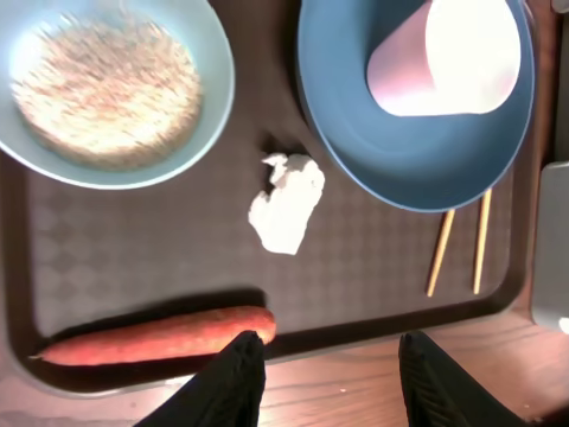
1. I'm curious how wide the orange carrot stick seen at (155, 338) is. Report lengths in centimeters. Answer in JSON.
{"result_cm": 2.3}
